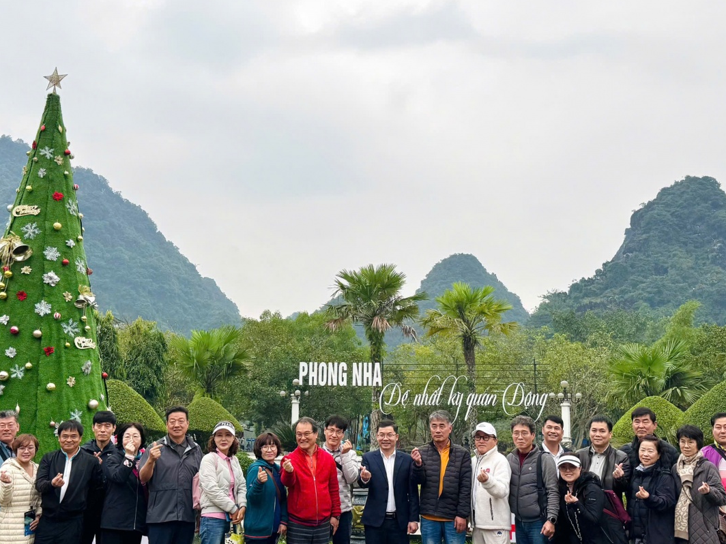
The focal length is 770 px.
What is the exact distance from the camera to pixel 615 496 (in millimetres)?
5552

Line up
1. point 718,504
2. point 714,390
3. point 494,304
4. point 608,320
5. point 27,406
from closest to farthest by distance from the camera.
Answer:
point 718,504, point 27,406, point 714,390, point 494,304, point 608,320

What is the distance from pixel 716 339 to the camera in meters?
36.4

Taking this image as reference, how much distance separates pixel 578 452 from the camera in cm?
591

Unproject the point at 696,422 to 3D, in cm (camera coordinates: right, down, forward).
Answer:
(605, 275, 1394)

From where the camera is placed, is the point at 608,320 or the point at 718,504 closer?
the point at 718,504

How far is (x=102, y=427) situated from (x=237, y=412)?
31632 mm

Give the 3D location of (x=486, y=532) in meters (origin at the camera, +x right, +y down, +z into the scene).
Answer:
(0.92, 1.94, 5.69)

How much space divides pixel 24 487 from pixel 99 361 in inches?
105

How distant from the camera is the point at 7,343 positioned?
7.66 metres

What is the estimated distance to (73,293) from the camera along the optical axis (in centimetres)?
803

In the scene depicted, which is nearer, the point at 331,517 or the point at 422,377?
the point at 331,517

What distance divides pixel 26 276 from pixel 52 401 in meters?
1.34

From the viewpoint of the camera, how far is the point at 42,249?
26.2 ft

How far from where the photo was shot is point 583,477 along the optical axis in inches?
216

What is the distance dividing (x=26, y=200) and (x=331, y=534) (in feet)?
16.0

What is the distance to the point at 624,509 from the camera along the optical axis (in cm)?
563

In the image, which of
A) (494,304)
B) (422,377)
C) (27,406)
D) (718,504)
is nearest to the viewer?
(718,504)

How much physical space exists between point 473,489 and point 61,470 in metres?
3.07

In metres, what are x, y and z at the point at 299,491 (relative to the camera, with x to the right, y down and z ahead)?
(-0.46, 1.62, 5.61)

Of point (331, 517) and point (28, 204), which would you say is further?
point (28, 204)

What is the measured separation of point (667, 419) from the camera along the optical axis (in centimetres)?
1476

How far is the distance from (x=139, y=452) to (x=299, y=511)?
1306 millimetres
